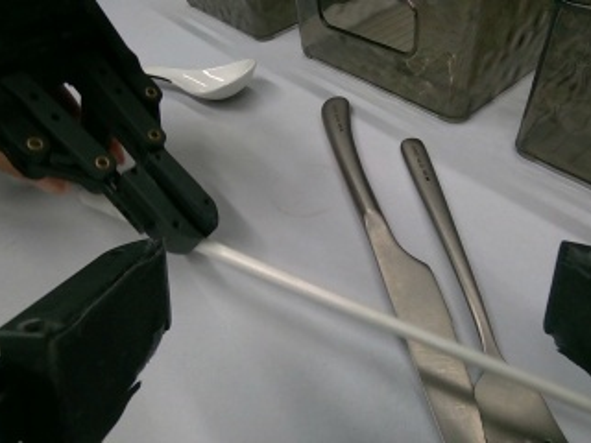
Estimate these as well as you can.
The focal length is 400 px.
Estimate the real-world distance between the surface at (x=67, y=360) and the chopstick at (x=368, y=320).
0.12 m.
How much extra distance from the camera does the surface at (x=525, y=54) have compared with the chopstick at (x=368, y=320)?
0.08 m.
I want to know how far the surface at (x=442, y=301) is from the camera.
0.16 m.
How far away from the viewer does the surface at (x=213, y=299) sit?
0.18 m.
How far into the scene is the surface at (x=67, y=360), counting from the camera?
0.06 m.
is the surface at (x=447, y=159) nearer to camera compared to the surface at (x=530, y=325)
Nope.
How far is the surface at (x=490, y=102) from where the picture was taken?
0.24 m.
